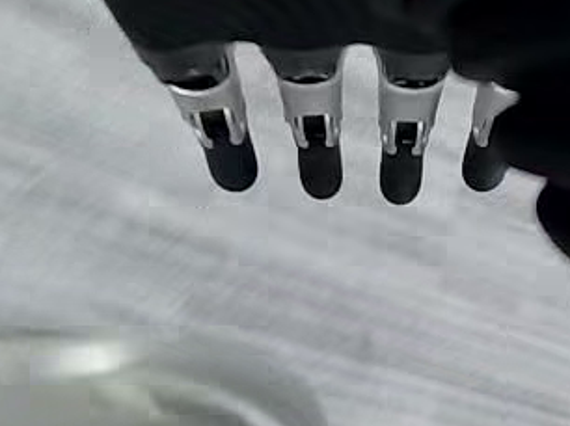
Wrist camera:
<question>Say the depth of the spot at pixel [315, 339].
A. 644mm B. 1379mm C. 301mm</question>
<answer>A. 644mm</answer>
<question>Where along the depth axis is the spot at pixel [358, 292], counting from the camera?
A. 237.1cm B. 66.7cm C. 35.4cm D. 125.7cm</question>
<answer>B. 66.7cm</answer>
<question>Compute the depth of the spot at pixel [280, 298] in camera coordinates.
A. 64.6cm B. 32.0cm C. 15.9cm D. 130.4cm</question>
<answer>A. 64.6cm</answer>
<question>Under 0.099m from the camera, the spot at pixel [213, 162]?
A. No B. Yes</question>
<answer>A. No</answer>
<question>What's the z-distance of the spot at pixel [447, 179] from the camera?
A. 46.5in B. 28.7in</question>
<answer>B. 28.7in</answer>
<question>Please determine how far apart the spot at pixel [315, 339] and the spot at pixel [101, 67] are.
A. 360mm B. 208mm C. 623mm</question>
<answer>A. 360mm</answer>
